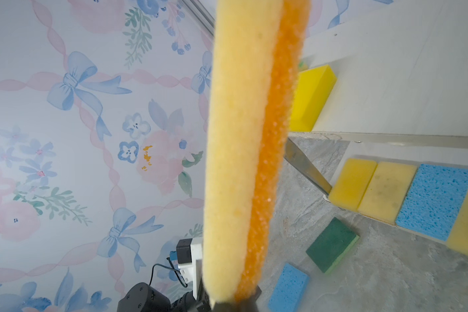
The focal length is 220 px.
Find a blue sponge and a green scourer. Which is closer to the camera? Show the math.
Blue sponge: at (434, 198), depth ≈ 38.8 cm
Green scourer: at (335, 241), depth ≈ 53.8 cm
Compare the depths: 38.8 < 53.8
Closer to the camera: blue sponge
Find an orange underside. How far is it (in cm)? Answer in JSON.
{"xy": [295, 17], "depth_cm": 5.9}
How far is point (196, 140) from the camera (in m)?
0.768
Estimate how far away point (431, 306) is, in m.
0.384
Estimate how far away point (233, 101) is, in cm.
6.4
